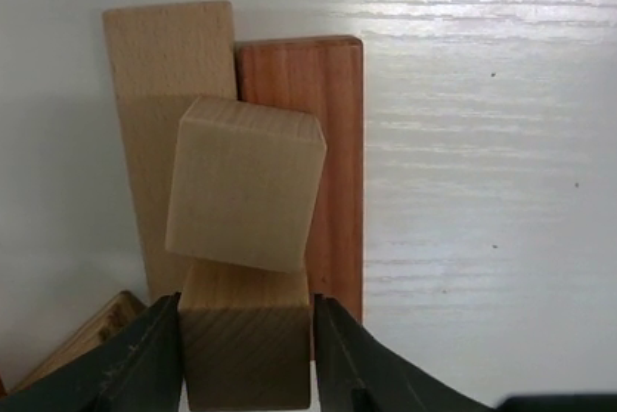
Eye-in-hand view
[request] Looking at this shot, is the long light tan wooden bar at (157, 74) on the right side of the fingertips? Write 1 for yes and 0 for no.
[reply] 0
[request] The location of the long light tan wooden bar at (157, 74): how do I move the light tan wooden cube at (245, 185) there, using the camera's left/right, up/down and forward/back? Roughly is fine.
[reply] Left: 2 cm / up: 3 cm / forward: 3 cm.
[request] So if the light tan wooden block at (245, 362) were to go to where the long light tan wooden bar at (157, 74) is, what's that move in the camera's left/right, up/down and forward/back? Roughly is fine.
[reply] Left: 2 cm / up: 7 cm / forward: 1 cm.
